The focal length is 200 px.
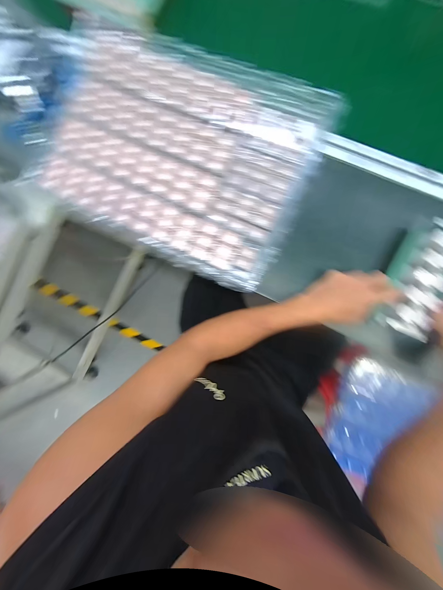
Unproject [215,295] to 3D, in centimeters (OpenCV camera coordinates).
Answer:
(-1.6, 0.2, 55.1)

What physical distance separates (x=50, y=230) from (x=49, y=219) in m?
0.033

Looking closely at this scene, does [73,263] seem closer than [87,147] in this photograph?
No

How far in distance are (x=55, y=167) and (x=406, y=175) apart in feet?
2.311

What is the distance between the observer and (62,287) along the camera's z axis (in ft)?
3.884

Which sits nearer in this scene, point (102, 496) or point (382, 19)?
point (102, 496)

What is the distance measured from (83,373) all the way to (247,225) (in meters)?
1.259

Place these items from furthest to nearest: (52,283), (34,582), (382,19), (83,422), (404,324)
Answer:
(52,283) → (382,19) → (404,324) → (83,422) → (34,582)

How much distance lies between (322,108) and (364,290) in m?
0.318

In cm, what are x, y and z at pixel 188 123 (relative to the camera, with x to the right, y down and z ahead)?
(-6.2, -32.3, 36.7)

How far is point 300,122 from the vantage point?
1.144 feet

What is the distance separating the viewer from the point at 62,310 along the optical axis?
1.199 meters

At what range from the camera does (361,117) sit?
712 millimetres

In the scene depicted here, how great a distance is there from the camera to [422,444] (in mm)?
316

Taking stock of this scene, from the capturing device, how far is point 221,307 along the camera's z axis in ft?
1.837

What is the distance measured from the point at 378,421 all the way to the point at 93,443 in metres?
0.661

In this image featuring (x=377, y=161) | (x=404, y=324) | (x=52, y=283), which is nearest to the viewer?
(x=404, y=324)

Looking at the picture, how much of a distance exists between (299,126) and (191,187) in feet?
0.724

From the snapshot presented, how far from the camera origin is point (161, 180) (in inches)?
14.97

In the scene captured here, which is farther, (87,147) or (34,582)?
(87,147)

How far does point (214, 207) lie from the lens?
1.249ft

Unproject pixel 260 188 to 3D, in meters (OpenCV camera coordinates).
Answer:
(0.075, -0.205, 0.376)

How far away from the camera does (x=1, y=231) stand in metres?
0.480
